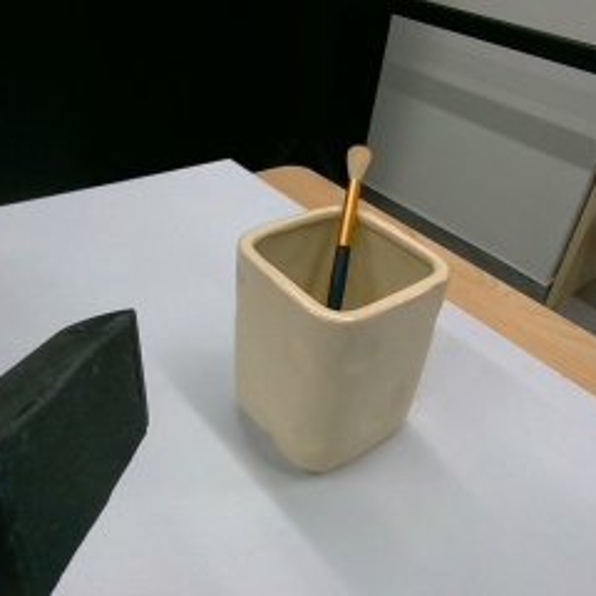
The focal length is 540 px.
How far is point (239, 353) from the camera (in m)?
0.28
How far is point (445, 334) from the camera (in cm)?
38.7
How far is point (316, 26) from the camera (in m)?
1.29
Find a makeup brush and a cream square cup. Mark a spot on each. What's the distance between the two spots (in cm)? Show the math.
Makeup brush: at (358, 157), depth ~ 27.6 cm
Cream square cup: at (329, 363), depth ~ 22.4 cm
Offset across the image ~ 10.0 cm
Depth offset = 27.6 - 22.4 = 5.2 cm
Distance = sqrt(offset across the image**2 + depth offset**2) = sqrt(10.0**2 + 5.2**2) = 11.3 cm
